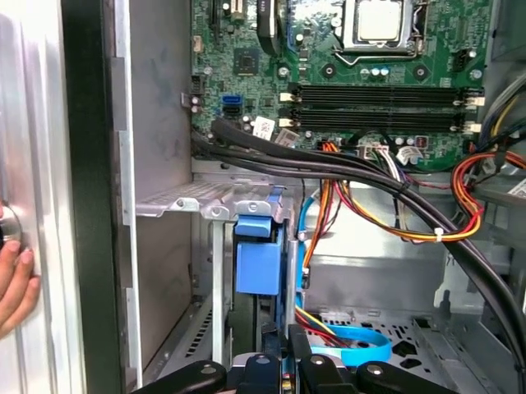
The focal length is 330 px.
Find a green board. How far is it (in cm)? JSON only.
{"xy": [457, 24], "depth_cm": 26.0}
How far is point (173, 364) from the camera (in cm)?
21.8
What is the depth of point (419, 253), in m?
0.31
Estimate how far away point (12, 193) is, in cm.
35.2
